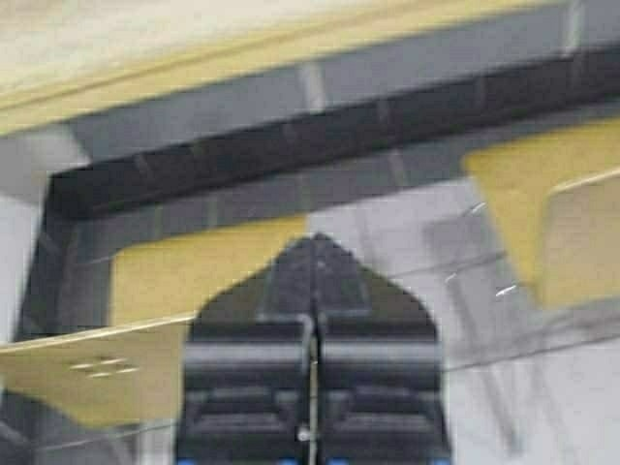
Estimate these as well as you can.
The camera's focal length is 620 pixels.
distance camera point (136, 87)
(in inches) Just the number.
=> 46.2
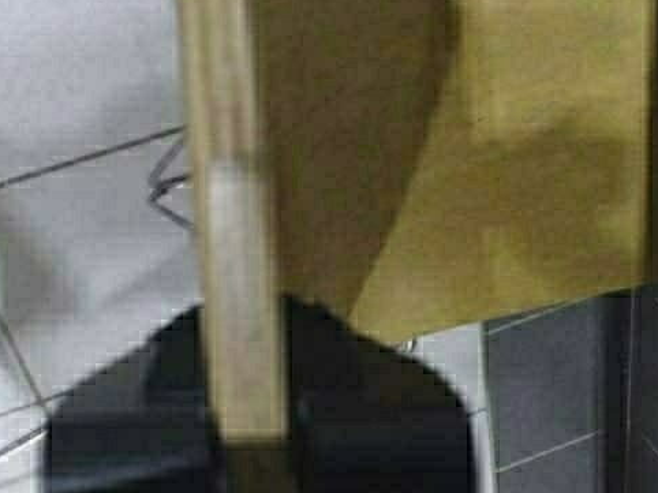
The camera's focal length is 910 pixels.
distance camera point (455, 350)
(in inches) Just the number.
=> 43.1
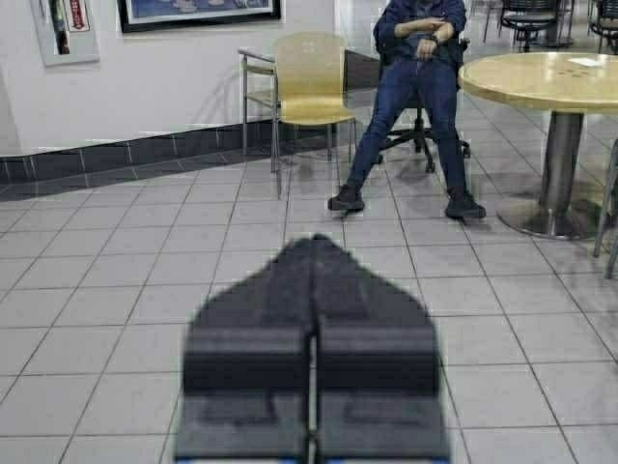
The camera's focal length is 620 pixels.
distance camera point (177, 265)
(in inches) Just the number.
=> 101.8
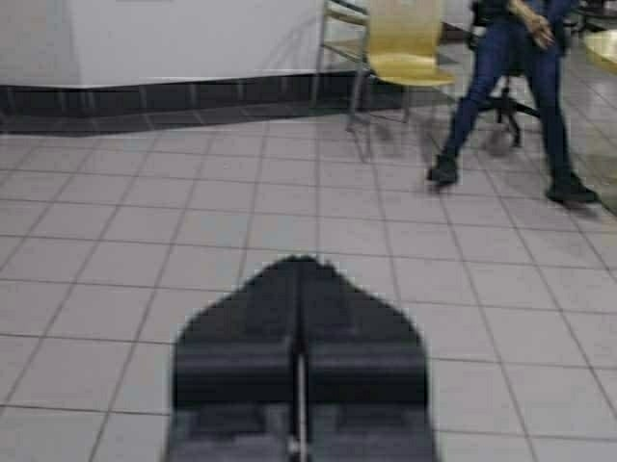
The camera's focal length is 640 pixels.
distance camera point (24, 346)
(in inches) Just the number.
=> 74.3
